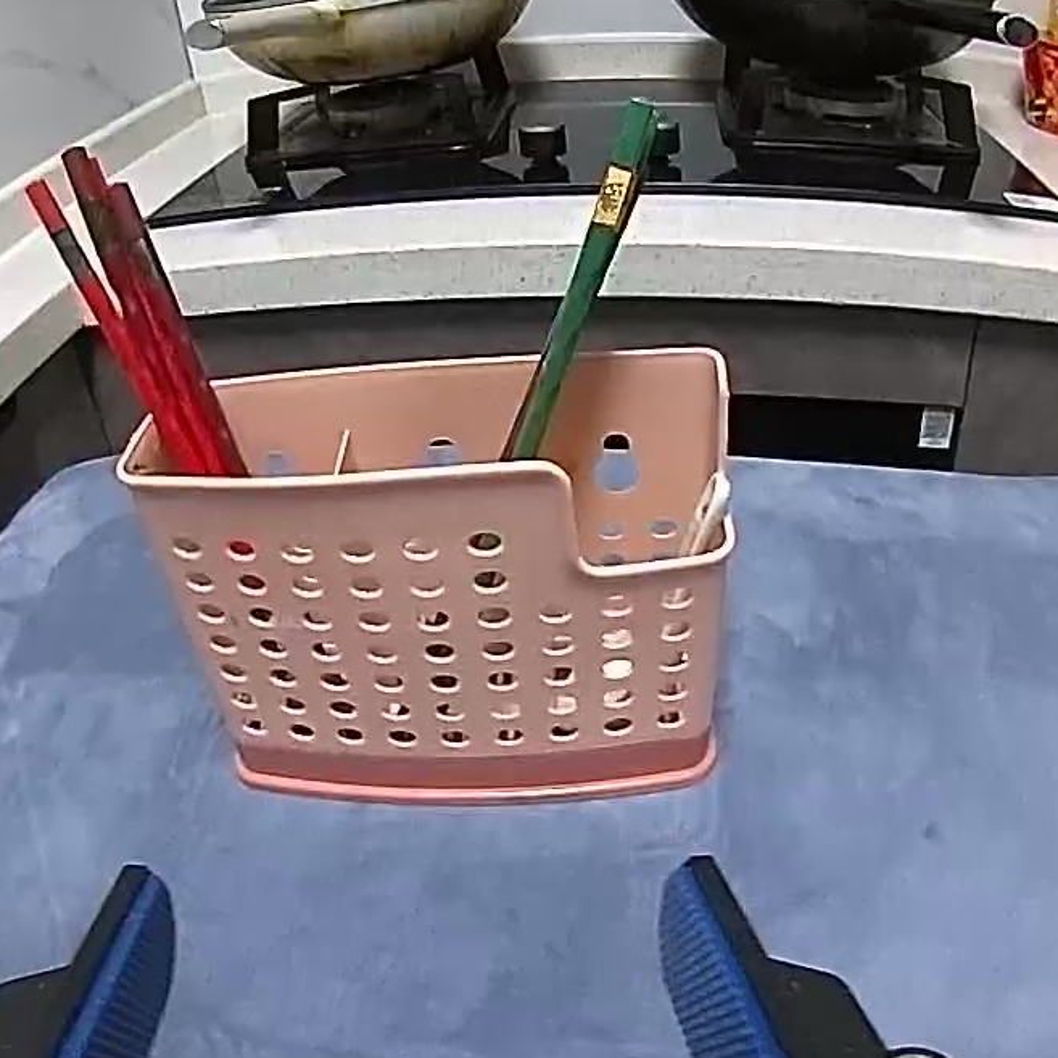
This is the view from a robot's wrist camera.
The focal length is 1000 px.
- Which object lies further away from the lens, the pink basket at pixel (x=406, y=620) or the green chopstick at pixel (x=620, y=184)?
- the pink basket
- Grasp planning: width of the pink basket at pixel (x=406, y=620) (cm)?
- 17.7 cm
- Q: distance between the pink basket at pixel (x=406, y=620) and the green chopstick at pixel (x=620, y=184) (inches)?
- 5.8 in
